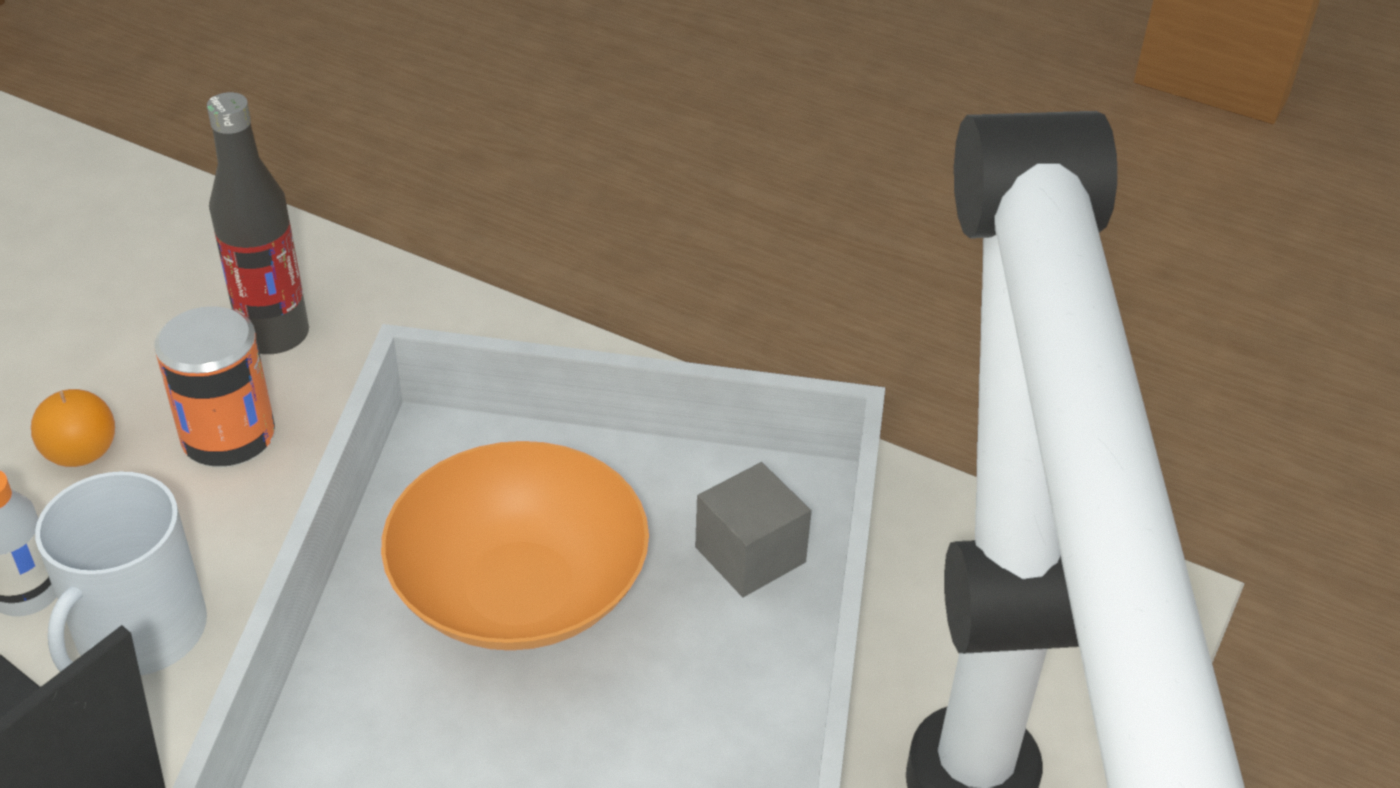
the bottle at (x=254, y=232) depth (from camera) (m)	1.3
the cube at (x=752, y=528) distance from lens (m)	1.2
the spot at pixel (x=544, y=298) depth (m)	2.6
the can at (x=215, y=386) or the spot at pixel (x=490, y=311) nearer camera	can at (x=215, y=386)
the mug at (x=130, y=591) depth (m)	1.1
